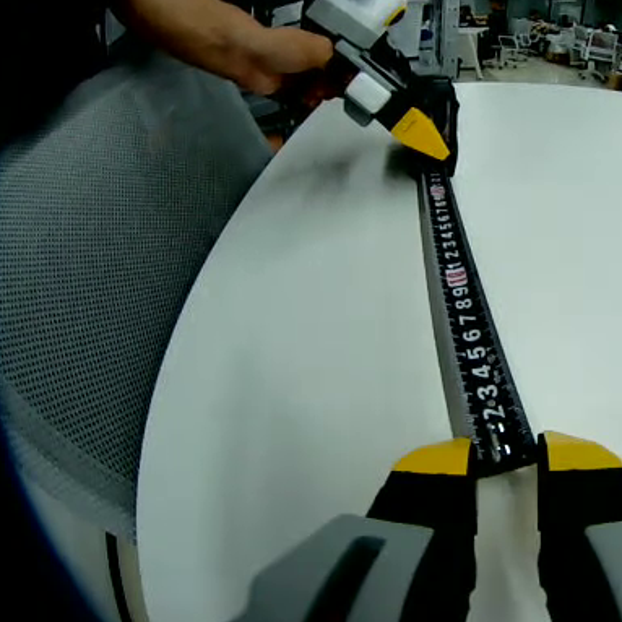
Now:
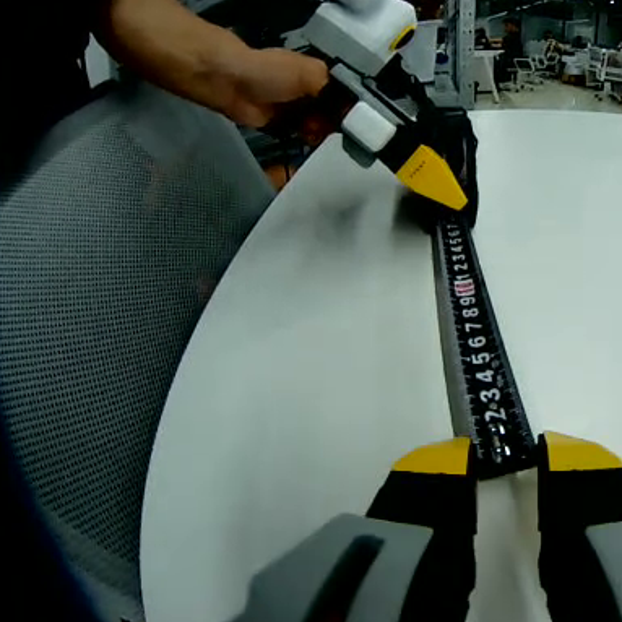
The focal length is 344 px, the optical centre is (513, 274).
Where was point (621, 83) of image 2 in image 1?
[605, 63]
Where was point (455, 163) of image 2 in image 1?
[440, 122]
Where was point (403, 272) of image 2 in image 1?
[393, 210]
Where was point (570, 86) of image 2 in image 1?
[554, 65]
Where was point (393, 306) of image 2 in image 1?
[384, 235]
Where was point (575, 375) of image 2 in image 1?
[536, 286]
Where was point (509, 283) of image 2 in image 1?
[483, 218]
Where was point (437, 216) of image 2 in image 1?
[423, 166]
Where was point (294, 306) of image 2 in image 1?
[297, 240]
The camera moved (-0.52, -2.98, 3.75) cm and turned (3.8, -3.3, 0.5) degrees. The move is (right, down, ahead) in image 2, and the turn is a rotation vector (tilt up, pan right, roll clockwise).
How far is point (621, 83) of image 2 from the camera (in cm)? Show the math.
Same point in image 1: (605, 63)
Lens distortion: too large to triangulate
Estimated depth ≈ 429.4 cm
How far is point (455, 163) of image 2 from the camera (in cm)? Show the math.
Same point in image 1: (440, 122)
Lens distortion: too large to triangulate
Estimated depth ≈ 23.9 cm
